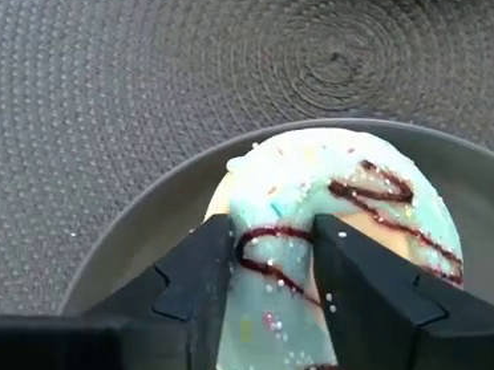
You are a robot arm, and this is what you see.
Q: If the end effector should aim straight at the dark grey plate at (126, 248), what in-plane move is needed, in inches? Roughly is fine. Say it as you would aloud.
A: Two inches left, one inch down
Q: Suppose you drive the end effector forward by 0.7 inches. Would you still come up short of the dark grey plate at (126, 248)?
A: Yep
